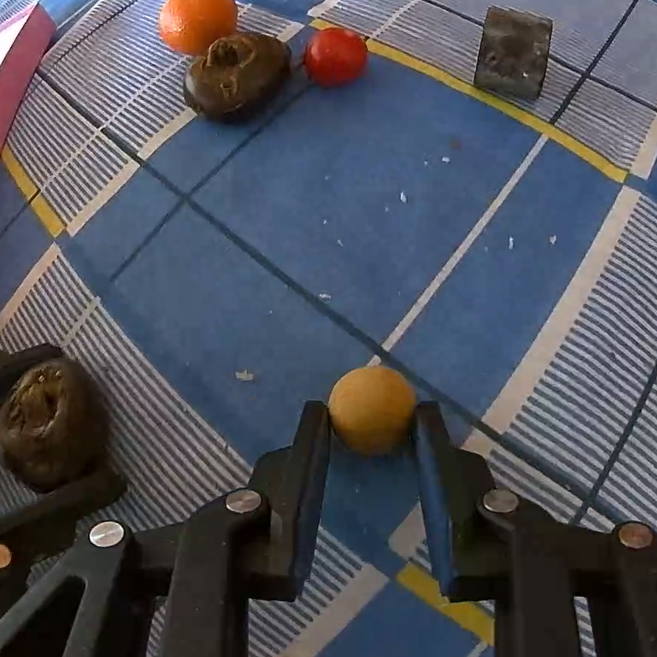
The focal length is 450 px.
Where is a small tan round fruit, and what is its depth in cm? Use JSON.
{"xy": [371, 406], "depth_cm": 11.1}
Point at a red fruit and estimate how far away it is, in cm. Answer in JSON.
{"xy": [335, 54], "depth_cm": 16.4}
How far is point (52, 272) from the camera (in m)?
0.15
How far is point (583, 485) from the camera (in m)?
0.11
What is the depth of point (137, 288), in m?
0.15
